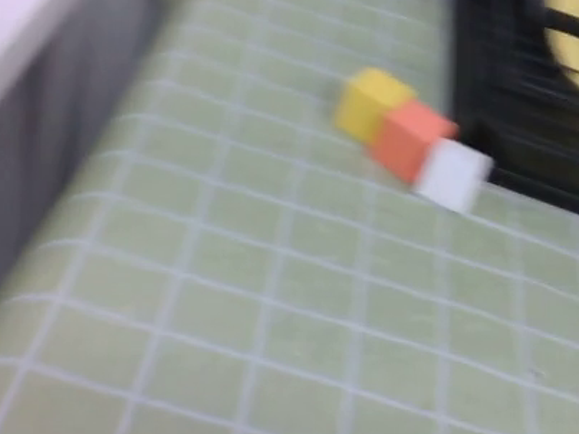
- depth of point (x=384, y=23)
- About 70.9 cm.
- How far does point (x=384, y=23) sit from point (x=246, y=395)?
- About 40.4 cm.
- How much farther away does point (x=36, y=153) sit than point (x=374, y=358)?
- About 51.1 cm.
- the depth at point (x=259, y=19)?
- About 65.4 cm.
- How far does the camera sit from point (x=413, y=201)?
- About 54.4 cm.
